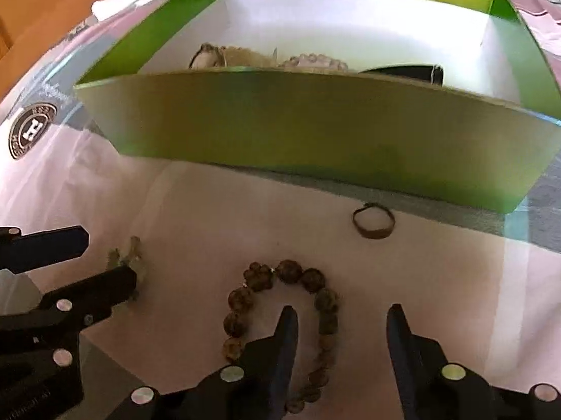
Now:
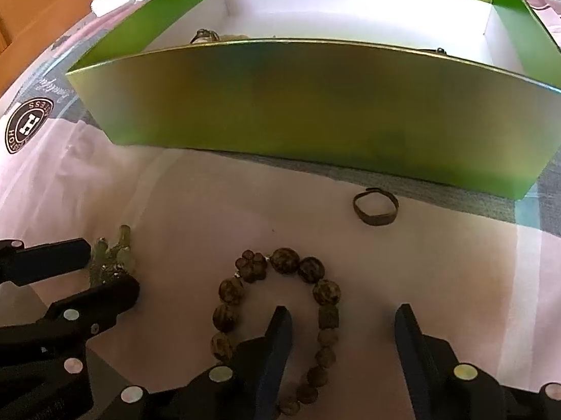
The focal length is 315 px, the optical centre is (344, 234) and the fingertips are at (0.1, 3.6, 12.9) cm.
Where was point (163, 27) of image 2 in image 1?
[166, 38]
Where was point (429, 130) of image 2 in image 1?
[424, 152]
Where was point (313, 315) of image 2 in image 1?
[314, 321]
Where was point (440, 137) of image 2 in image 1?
[434, 158]
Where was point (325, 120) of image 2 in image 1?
[326, 141]
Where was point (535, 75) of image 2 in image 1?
[526, 99]
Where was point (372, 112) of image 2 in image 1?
[371, 135]
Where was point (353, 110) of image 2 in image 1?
[353, 133]
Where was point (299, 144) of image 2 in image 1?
[301, 161]
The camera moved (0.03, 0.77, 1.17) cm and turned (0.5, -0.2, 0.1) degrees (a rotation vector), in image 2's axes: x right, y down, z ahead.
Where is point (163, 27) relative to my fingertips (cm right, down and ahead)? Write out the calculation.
Match in image 1: (166, 38)
Lens distortion: too large to triangulate
Depth ≈ 18.5 cm
Right of the camera ≈ -15.0 cm
Down from the camera ≈ -17.2 cm
Offset = (right, down, depth) - fingertips = (-15.0, -17.2, 18.5) - (0.1, 3.6, 12.9) = (-15.1, -20.8, 5.6) cm
Would closing now pinch that exact spot? no
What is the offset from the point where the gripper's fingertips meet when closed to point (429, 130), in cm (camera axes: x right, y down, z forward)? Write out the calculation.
Match in image 1: (424, 152)
Lens distortion: small
Corrected for the turn = (424, 152) rotated by (-0.5, 0.2, -0.1) degrees = (425, 155)
Disparity in y = 155 - 130 = 25 px
Pixels from centre = 155 - 234 = -79 px
Depth = (focal length × move down - pixels from centre × move ahead) / disparity = (315 × 0.77 - (-79) × 1.17) / 25 = (242.55 - (-92.43)) / 25 = 334.98 / 25 = 13.4 cm
Right of the camera ≈ 3.9 cm
Down from the camera ≈ -4.7 cm
Offset = (right, down, depth) - fingertips = (3.9, -4.7, 13.4) - (0.1, 3.6, 12.9) = (3.8, -8.3, 0.5) cm
Would closing now pinch that exact spot? no
